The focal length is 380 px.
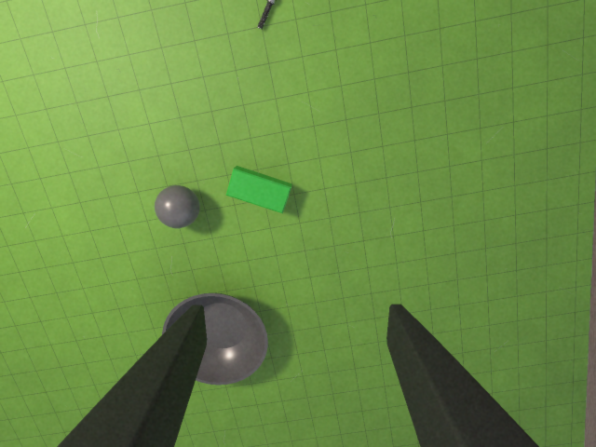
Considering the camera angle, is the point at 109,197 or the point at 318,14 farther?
the point at 109,197

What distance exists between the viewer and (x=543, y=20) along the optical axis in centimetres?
31.6

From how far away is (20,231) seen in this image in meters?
0.378

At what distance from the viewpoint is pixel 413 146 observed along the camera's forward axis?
34.8cm

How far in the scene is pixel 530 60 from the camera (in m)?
0.325

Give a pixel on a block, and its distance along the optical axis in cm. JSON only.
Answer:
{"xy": [259, 189], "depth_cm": 34.1}

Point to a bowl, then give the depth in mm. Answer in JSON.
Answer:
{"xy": [226, 337], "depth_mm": 406}

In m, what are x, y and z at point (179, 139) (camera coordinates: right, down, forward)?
(-0.110, -0.078, 0.349)

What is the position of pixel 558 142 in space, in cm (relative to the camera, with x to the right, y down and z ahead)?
(23.8, -7.4, 34.5)

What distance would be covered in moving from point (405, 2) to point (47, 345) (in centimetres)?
49.7

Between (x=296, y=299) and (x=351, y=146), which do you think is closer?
(x=351, y=146)

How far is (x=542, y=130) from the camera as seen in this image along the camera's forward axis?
342 millimetres

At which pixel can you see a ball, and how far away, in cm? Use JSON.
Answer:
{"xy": [177, 207], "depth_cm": 32.8}

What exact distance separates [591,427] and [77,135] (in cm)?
189.7

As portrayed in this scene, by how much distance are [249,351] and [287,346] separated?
0.139 ft

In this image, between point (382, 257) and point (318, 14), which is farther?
point (382, 257)

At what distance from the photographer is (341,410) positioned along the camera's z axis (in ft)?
1.433

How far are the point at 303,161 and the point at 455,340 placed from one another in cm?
25.4

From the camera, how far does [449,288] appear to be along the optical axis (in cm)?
38.9

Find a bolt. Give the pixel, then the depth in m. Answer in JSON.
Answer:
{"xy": [265, 13], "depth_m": 0.312}

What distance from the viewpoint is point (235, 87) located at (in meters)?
0.335
